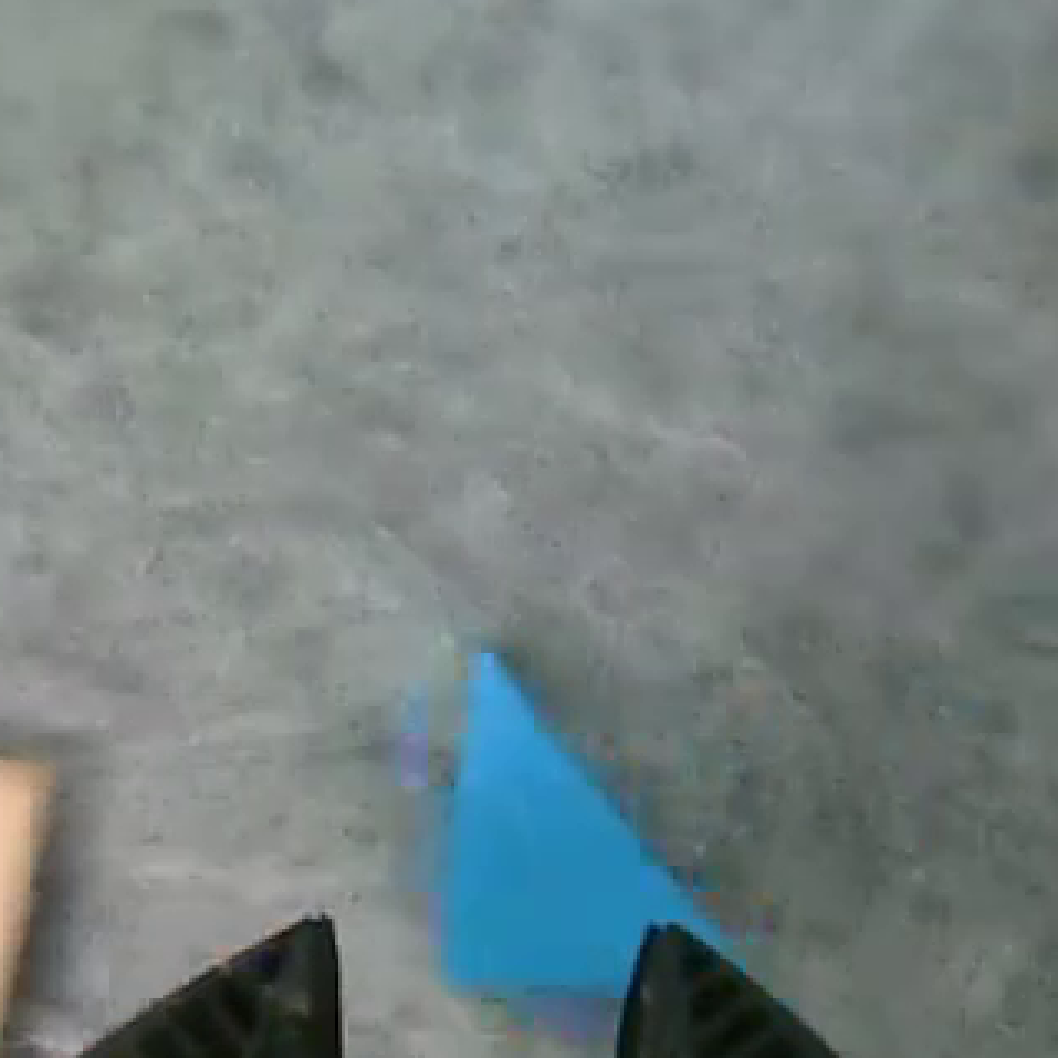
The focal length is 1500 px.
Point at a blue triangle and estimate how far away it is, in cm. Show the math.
Position in the image: (529, 850)
Edge pixels: (439, 925), (601, 794)
Span in pixels = √((601 - 439)² + (925 - 794)²) = 208 px
Physical span ≈ 2.2 cm
Distance = focal length · physical span / span in pixels = 1500 · 2.2 / 208 = 15.9 cm
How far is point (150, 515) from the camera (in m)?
0.158
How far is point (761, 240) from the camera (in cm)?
16.2
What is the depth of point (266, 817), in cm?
16.1
